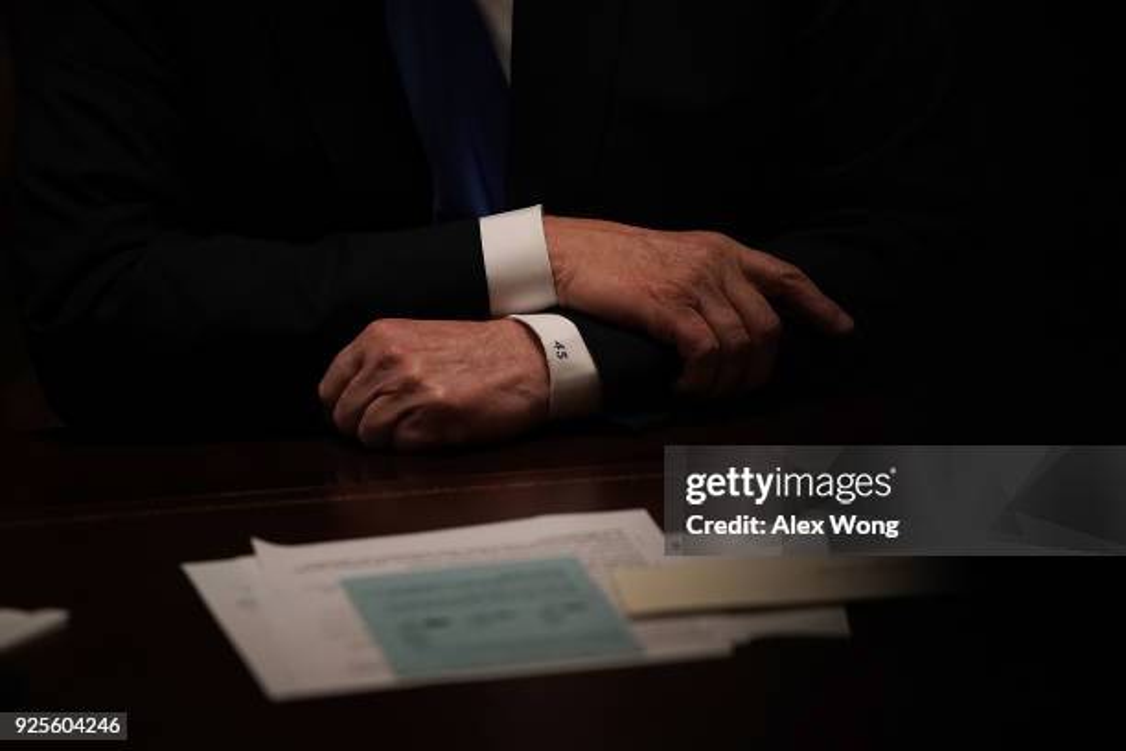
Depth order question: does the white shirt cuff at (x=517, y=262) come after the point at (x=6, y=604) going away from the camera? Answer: yes
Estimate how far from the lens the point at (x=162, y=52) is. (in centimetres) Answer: around 198 centimeters
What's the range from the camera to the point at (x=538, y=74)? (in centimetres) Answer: around 200 centimeters
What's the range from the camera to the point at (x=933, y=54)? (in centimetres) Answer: around 202 centimeters
